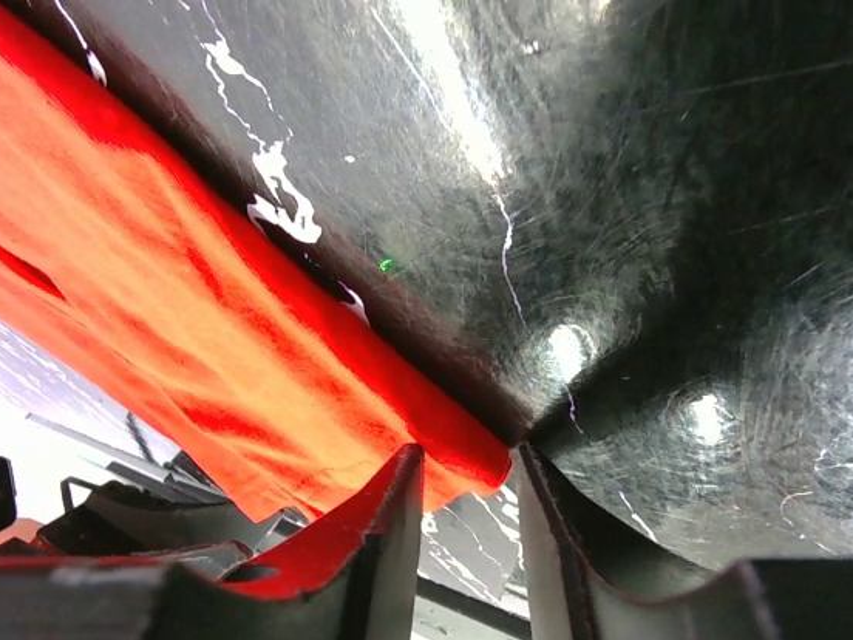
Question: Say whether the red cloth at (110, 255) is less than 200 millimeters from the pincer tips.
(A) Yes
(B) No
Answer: (A) Yes

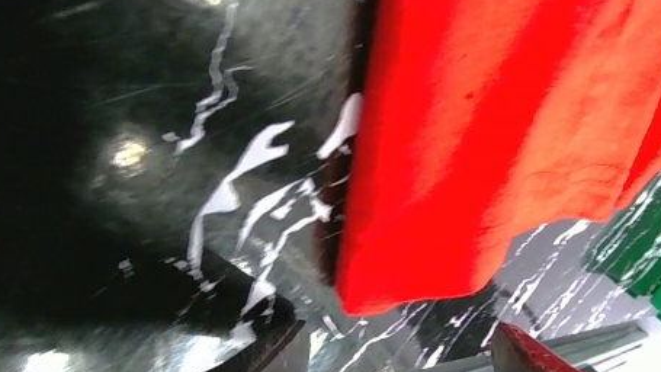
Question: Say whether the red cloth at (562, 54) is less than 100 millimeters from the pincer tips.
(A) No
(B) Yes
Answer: (B) Yes

